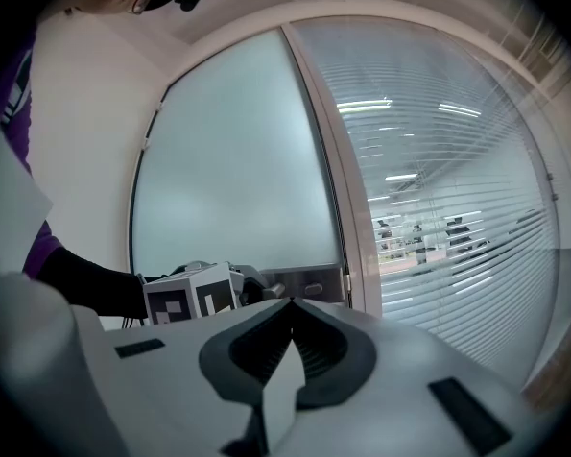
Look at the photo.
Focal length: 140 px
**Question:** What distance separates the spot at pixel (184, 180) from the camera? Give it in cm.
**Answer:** That's 40.8cm.

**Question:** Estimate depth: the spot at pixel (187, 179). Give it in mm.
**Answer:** Close to 403mm.

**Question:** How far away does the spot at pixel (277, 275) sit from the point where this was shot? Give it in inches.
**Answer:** 10.3in.

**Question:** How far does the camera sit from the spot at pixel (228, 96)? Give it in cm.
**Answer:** It's roughly 40.6cm from the lens.

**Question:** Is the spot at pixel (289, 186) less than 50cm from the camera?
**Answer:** Yes.

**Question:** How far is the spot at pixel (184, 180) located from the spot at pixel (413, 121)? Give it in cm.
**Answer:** My estimate is 66.8cm.

